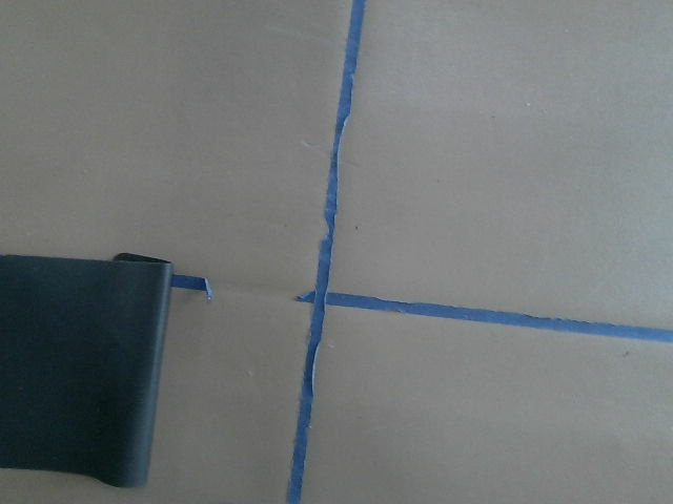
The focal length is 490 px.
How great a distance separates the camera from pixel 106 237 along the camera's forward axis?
37.7 cm

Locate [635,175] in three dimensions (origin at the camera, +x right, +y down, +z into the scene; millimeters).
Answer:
(235, -59, 384)

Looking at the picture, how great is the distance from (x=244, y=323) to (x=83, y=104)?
0.698 feet

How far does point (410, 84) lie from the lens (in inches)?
15.06

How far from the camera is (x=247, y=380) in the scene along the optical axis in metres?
0.378

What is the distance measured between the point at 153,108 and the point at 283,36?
11.7cm

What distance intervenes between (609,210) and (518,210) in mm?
72

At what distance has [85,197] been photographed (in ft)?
1.240

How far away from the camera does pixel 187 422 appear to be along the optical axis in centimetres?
37.6

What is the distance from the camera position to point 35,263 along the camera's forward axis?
14.75 inches

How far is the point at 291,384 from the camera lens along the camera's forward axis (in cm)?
37.8

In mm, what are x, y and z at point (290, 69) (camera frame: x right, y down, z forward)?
(-37, -142, 381)

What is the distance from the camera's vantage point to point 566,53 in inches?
15.14

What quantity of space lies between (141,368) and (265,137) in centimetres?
19.9

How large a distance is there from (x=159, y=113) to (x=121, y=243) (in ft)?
0.345

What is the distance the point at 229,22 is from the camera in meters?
0.381

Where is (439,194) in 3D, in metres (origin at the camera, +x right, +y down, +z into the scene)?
(0.079, -0.044, 0.381)

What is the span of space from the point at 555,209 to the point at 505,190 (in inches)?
1.67
